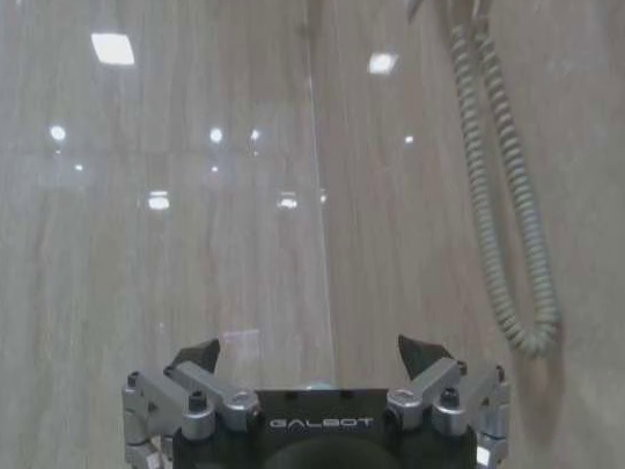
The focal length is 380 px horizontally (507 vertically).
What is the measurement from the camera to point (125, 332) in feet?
2.481

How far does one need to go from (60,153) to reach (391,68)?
30.08 inches

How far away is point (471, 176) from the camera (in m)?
0.340

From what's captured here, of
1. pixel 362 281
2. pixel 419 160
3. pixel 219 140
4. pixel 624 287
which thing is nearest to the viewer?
pixel 624 287

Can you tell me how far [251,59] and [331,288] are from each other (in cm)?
53.2

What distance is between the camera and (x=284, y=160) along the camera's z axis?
3.115 feet

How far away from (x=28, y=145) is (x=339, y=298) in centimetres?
76.1

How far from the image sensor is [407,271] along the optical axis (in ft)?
1.609

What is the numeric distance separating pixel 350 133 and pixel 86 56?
2.336 feet

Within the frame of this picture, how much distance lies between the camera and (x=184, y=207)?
2.843 ft

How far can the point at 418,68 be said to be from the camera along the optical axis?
466 mm

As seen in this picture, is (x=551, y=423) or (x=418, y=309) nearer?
(x=551, y=423)

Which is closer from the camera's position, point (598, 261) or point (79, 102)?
point (598, 261)

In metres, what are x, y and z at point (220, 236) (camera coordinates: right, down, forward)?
(-0.216, 0.004, 0.865)

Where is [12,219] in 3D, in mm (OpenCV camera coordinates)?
(-657, -25, 780)

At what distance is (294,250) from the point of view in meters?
0.889

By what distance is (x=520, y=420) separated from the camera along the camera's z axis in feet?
0.987

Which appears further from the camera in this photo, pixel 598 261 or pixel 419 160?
pixel 419 160

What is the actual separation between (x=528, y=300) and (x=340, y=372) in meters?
0.522

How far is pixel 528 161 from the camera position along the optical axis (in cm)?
29.2

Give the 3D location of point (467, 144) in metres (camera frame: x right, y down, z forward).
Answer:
(0.140, -0.062, 0.344)

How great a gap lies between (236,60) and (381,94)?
1.875ft

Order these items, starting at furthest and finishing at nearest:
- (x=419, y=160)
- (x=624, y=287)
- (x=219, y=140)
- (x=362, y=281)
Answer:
(x=219, y=140), (x=362, y=281), (x=419, y=160), (x=624, y=287)
